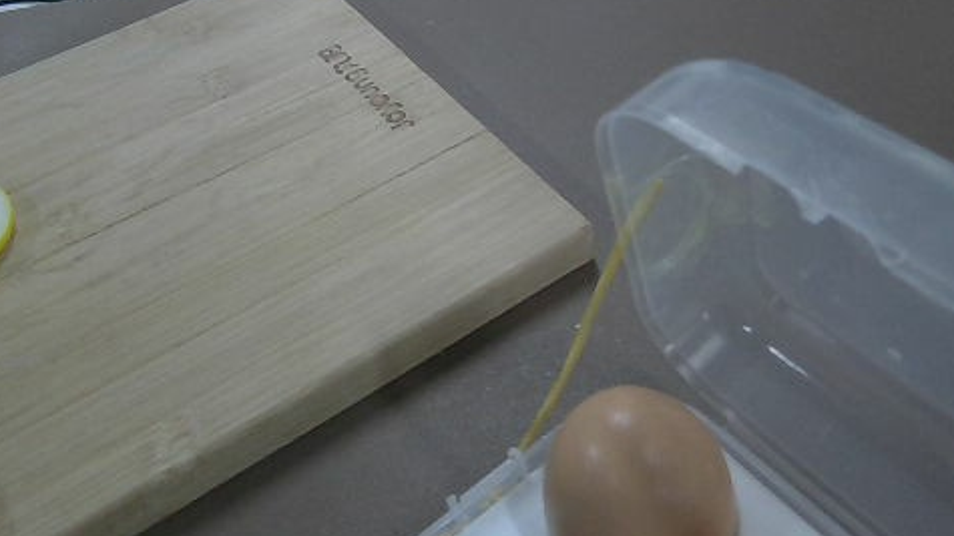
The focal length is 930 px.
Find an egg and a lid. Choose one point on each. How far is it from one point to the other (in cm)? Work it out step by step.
Egg: pixel (637, 492), depth ≈ 19.2 cm
Lid: pixel (900, 342), depth ≈ 19.8 cm
Offset across the image ≈ 6.4 cm
Depth offset = 19.8 - 19.2 = 0.6 cm
Total distance = √(offset across the image² + depth offset²) = √(6.4² + 0.6²) = 6.4 cm
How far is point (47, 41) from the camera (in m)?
0.45
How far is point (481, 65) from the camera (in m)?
0.40
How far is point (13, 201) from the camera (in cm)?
34.3
